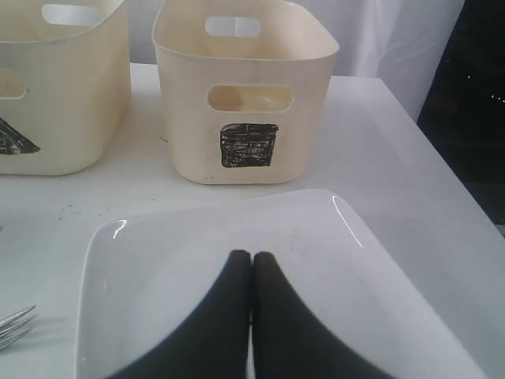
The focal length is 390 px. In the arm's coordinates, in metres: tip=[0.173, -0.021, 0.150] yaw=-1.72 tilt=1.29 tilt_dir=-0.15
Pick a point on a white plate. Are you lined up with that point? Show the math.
White plate: at (198, 269)
Spot straight below the gripper: below the image
Gap right in the image ~ -0.041 m
Gap up in the image ~ 0.141 m
Image right, in the arm's axes = (cos(yaw), sin(yaw)) = (cos(-1.72), sin(-1.72)) = (-0.149, -0.989)
Image up, in the arm's axes = (-sin(yaw), cos(yaw)) = (0.989, -0.149)
Move = gap right * image right + gap up * image up = -0.041 * (-0.149, -0.989) + 0.141 * (0.989, -0.149) = (0.146, 0.020) m
New position = tip + move = (0.173, -0.021) + (0.146, 0.020) = (0.319, -0.001) m
Length of the move = sqrt(0.146**2 + 0.020**2) = 0.147 m
Lined up (within 0.02 m)? 0.147 >= 0.02, so no
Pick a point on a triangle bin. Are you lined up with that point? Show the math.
Triangle bin: at (55, 88)
Spot straight below the gripper: below the image
Gap right in the image ~ -0.172 m
Gap up in the image ~ 0.246 m
Image right, in the arm's axes = (cos(yaw), sin(yaw)) = (cos(-1.72), sin(-1.72)) = (-0.149, -0.989)
Image up, in the arm's axes = (-sin(yaw), cos(yaw)) = (0.989, -0.149)
Move = gap right * image right + gap up * image up = -0.172 * (-0.149, -0.989) + 0.246 * (0.989, -0.149) = (0.269, 0.133) m
New position = tip + move = (0.173, -0.021) + (0.269, 0.133) = (0.442, 0.112) m
Length of the move = sqrt(0.269**2 + 0.133**2) = 0.300 m
Lined up (within 0.02 m)? 0.300 >= 0.02, so no
